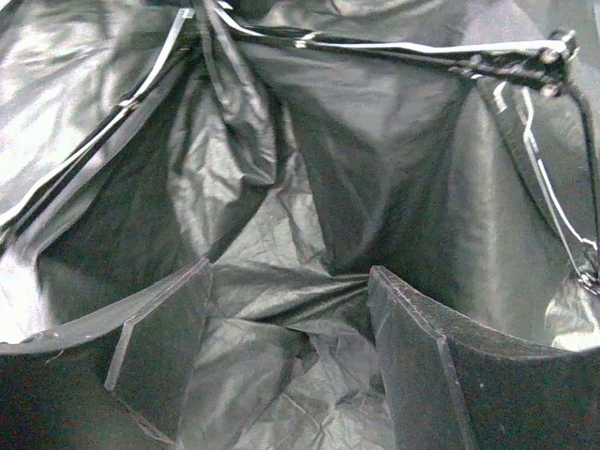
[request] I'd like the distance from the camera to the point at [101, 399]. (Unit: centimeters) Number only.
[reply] 6.9
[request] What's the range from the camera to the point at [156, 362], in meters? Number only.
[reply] 0.093
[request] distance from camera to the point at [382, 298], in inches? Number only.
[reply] 4.9
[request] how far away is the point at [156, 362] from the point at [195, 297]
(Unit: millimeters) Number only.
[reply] 36
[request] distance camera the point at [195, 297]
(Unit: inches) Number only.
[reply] 5.0
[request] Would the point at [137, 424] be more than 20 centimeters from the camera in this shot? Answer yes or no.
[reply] no
